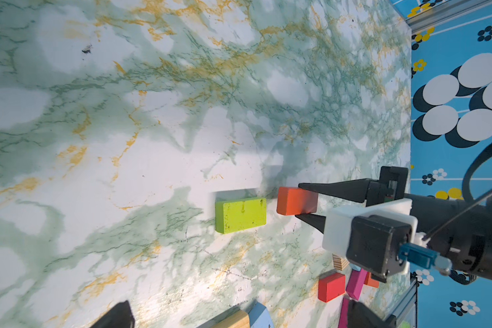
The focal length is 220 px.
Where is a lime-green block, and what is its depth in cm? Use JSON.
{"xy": [243, 214], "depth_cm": 23.8}
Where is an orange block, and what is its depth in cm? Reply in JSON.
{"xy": [296, 200], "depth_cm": 25.7}
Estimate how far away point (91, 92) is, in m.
0.164
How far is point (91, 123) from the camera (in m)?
0.165
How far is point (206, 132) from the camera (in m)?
0.225
